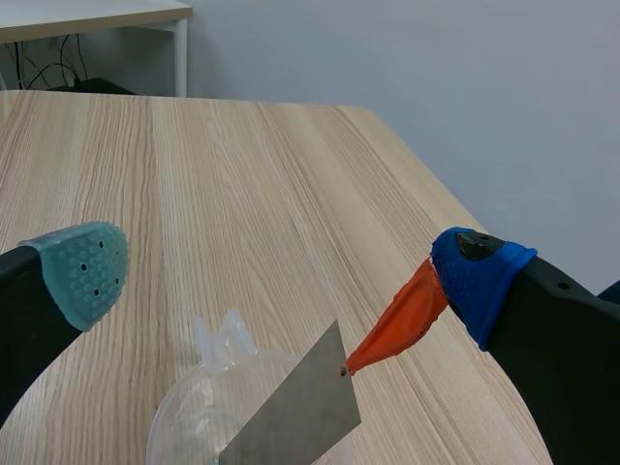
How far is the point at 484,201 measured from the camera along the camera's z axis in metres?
0.906

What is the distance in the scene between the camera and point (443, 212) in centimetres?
50.4

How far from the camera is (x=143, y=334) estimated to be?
11.45 inches

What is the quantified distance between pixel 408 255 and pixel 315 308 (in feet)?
0.455

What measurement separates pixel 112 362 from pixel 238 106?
45.7 cm

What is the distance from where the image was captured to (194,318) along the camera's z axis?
0.311m

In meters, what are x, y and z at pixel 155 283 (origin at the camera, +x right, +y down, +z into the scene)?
(-0.139, 0.046, 0.328)

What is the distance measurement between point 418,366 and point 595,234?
738 mm

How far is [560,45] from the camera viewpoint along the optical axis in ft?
2.282

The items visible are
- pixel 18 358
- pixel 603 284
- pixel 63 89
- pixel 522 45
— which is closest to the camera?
pixel 18 358

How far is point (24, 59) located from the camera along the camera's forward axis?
104.4 centimetres

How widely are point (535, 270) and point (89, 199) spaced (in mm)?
417

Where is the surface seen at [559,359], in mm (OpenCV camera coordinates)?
(47, 25, 72)

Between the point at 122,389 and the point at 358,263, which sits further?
the point at 358,263

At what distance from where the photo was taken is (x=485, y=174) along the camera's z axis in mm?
874

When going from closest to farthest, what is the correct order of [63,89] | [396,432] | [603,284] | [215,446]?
[215,446] < [396,432] < [603,284] < [63,89]

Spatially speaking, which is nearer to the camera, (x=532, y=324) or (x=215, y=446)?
(x=532, y=324)

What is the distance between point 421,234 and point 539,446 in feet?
0.782

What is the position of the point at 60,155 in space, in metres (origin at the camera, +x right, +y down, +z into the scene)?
(-0.292, -0.086, 0.428)

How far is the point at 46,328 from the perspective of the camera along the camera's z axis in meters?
0.084

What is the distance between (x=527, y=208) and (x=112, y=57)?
1.216 meters

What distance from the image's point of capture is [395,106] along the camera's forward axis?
0.885 metres
